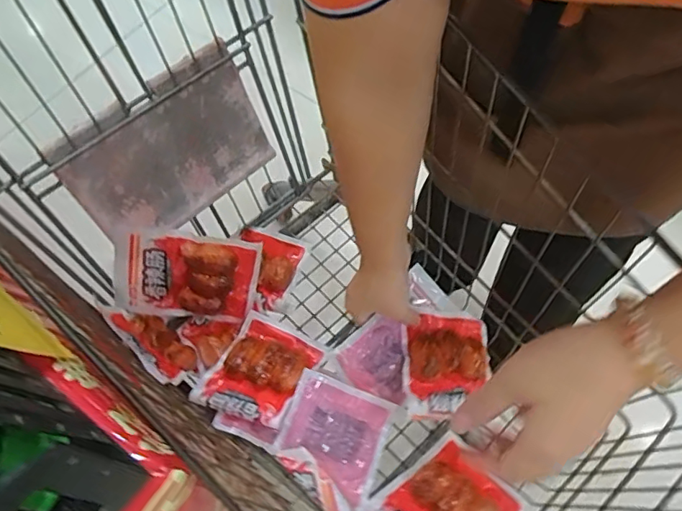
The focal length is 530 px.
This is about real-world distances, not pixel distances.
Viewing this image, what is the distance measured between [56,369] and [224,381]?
0.28 m

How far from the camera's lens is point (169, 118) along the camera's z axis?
1.881ft

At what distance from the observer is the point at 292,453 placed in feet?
1.79

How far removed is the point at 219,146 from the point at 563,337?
0.45 m

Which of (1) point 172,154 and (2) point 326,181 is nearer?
(1) point 172,154

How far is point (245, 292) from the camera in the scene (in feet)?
2.12

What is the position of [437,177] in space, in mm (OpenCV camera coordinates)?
(102, -83, 564)

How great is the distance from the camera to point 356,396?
1.925 feet

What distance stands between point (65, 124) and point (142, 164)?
0.09 m

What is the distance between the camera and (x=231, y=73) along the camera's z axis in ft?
1.95

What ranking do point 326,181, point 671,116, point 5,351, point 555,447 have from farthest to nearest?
1. point 326,181
2. point 671,116
3. point 555,447
4. point 5,351

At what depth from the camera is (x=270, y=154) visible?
2.193 ft

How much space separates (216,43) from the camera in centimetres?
56.7

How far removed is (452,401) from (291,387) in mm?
176

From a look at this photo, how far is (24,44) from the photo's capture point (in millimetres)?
455

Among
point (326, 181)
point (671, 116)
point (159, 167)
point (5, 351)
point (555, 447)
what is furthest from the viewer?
point (326, 181)

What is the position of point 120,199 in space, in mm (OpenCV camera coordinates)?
(-240, -61, 571)

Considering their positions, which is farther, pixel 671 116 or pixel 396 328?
pixel 396 328

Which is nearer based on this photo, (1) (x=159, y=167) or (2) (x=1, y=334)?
(2) (x=1, y=334)

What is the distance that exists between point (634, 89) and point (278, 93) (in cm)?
38.0

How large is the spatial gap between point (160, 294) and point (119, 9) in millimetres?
303

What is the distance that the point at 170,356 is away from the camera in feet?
1.95

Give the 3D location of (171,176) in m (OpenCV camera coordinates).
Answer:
(-0.193, -0.090, 0.599)
